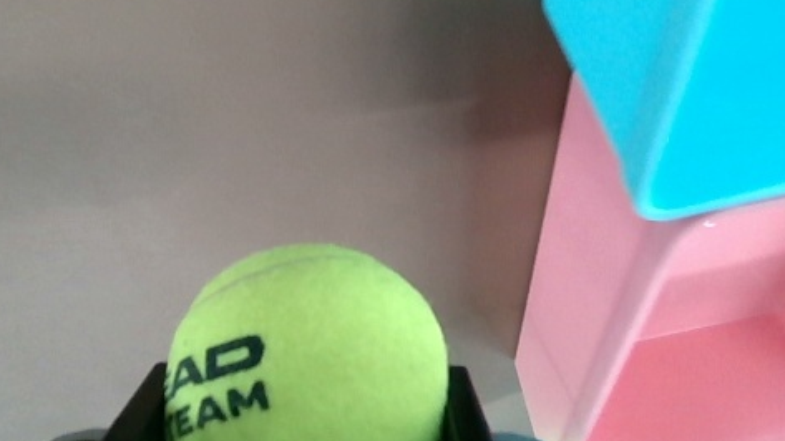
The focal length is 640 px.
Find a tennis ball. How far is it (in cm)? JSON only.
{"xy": [307, 372], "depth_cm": 11.7}
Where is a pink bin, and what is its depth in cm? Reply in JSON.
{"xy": [697, 344], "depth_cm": 46.7}
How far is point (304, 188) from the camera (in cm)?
28.3
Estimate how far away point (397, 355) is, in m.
0.124
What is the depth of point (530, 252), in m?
0.356
